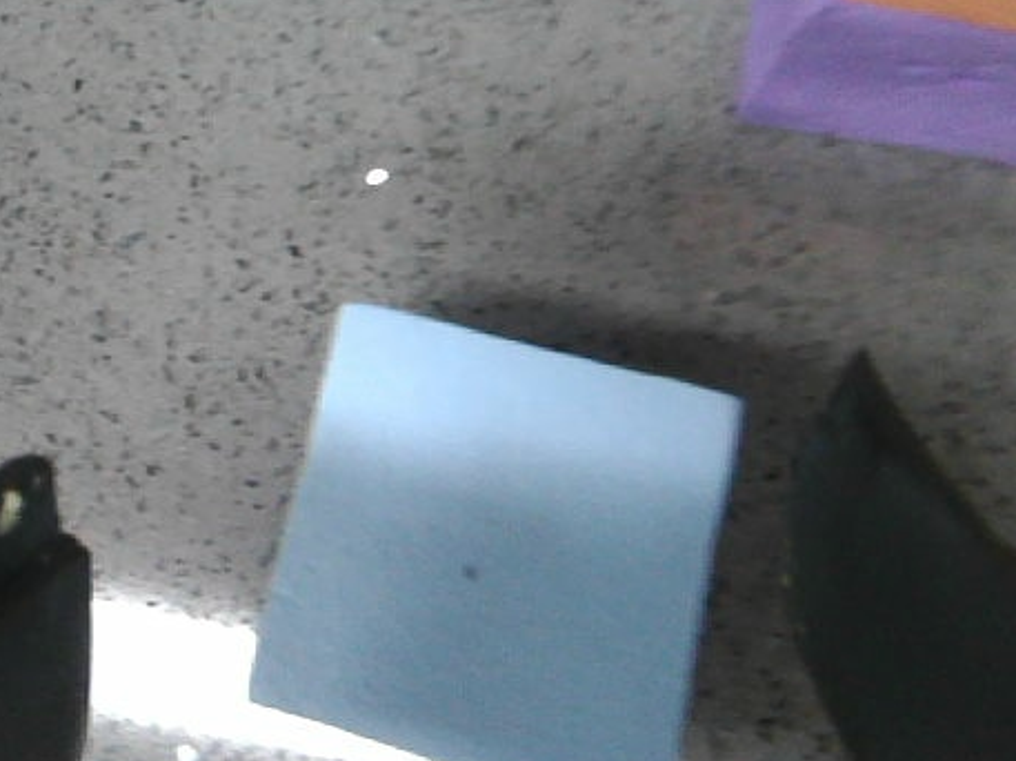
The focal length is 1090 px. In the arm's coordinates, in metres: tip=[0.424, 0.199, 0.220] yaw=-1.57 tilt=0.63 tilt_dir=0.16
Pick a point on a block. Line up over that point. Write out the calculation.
Block: pixel (503, 546)
Spot straight below the gripper: (466, 527)
Offset right in the picture: about 0.005 m
Offset up in the picture: about -0.003 m
Picture right, in the arm's axes = (cos(yaw), sin(yaw)) = (cos(-1.57), sin(-1.57)) = (0.001, -1.000)
Picture up, in the arm's axes = (-sin(yaw), cos(yaw)) = (1.000, 0.001)
Move = offset right * picture right + offset up * picture up = 0.005 * (0.001, -1.000) + (-0.003) * (1.000, 0.001) = (-0.003, -0.005) m
Goal = tip + move = (0.424, 0.199) + (-0.003, -0.005) = (0.421, 0.194) m
Length of the move = sqrt((-0.003)^2 + (-0.005)^2) = 0.006 m
Lined up before the move (within 0.02 m)? 0.006 < 0.02, so yes
